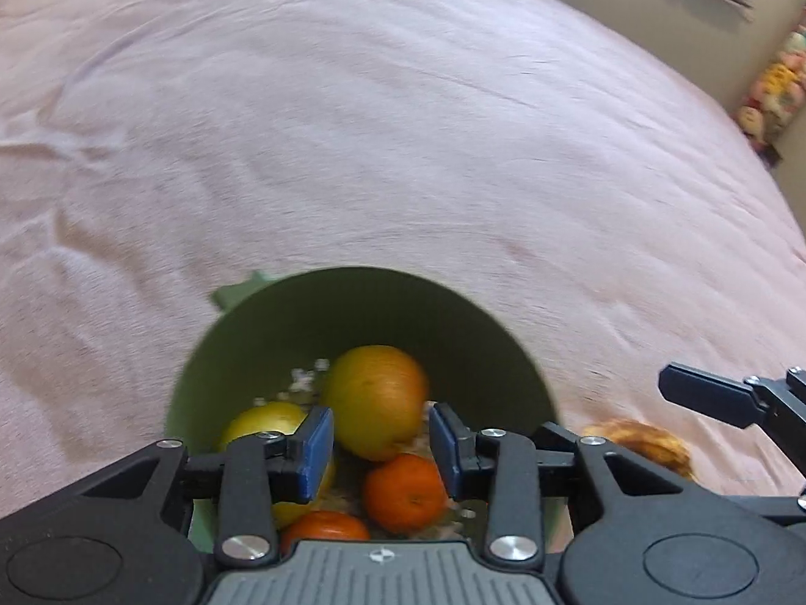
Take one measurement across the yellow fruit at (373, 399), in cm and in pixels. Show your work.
Real size ≈ 6.3 cm
Endpoints: (363, 457), (383, 345)
Apparent size = √((383 - 363)² + (457 - 345)²) = 114 px
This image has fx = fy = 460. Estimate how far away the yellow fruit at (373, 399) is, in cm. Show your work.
Distance = focal length · real size / apparent size = 460 · 6.3 / 114 = 25.4 cm
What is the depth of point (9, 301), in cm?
24.5
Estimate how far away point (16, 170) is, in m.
0.299
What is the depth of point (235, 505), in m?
0.073
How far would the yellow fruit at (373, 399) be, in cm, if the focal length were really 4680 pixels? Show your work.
Distance = focal length · real size / apparent size = 4680 · 6.3 / 114 = 258.6 cm
